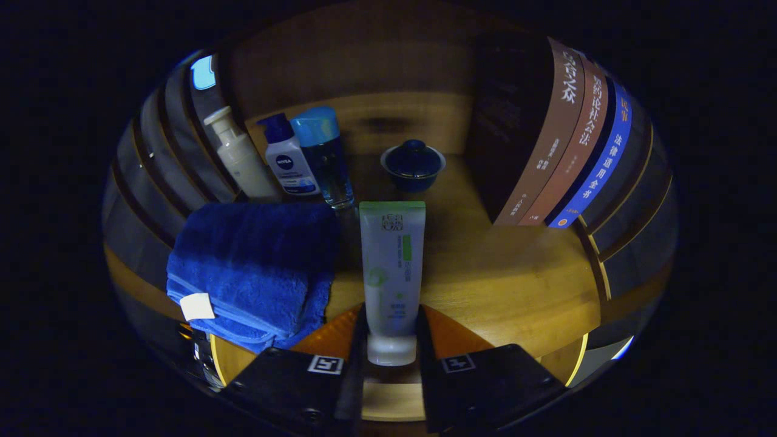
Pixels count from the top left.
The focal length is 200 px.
(1) Next, the distance between the folded blue towel at (254,266) and the wooden countertop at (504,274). Give it in cm.
Solution: approx 23.2 cm
(2) Say the depth of the folded blue towel. Give it in cm.
Solution: 12.8 cm or so.
(3) How wide is the white-and-green plastic tube, for grasping purposes, in cm?
Solution: I'd say 3.3 cm.
